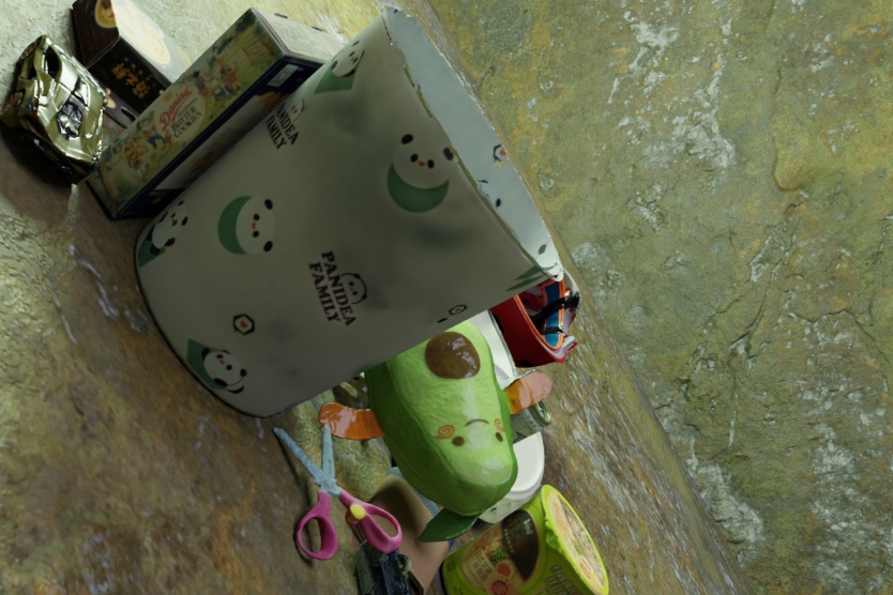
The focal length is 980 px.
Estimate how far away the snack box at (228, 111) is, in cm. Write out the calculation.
Edges: (101, 205), (304, 24)
True span ~ 21.3 cm
Span in the image = sqrt((304 - 101)**2 + (205 - 24)**2) = 272 px
Distance = focal length * true span / span in the image = 980 * 21.3 / 272 = 76.7 cm
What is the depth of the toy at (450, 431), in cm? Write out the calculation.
Edges: (412, 486), (545, 374)
True span ~ 15.1 cm
Span in the image = sqrt((545 - 412)**2 + (486 - 374)**2) = 174 px
Distance = focal length * true span / span in the image = 980 * 15.1 / 174 = 85.0 cm
